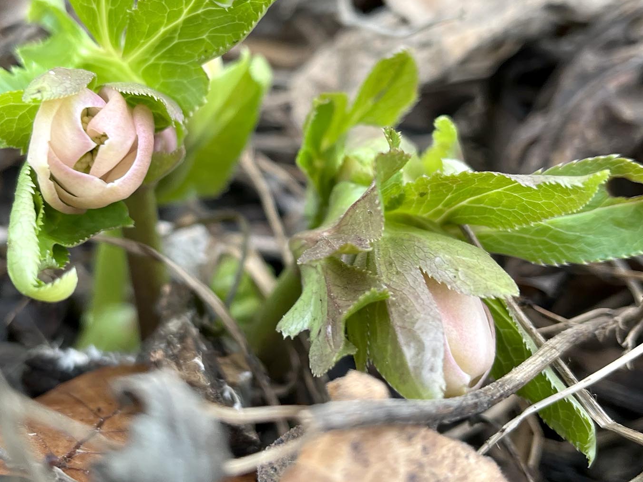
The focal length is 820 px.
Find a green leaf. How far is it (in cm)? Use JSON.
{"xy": [498, 196], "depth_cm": 15.2}
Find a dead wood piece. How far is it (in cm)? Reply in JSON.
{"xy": [193, 358], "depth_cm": 16.6}
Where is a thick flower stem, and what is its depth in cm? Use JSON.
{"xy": [144, 266], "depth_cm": 19.4}
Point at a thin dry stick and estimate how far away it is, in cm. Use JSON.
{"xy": [213, 306], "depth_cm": 18.4}
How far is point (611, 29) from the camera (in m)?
0.239
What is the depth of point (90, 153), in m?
0.148
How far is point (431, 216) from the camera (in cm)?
16.1
